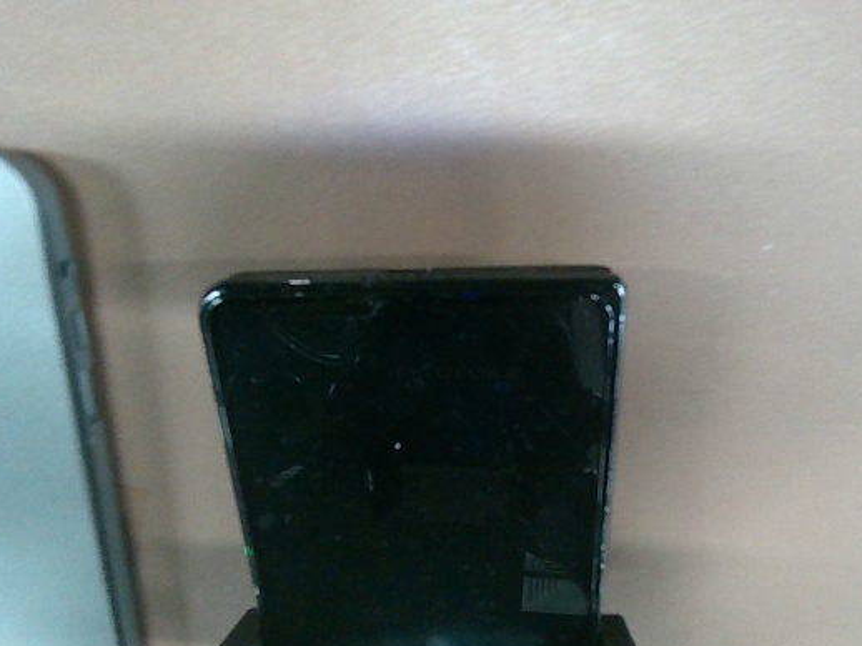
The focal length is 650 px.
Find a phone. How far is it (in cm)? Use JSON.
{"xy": [418, 417], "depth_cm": 11.6}
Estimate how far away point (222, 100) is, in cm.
11.8
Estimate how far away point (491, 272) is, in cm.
11.2
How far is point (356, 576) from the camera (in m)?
0.130
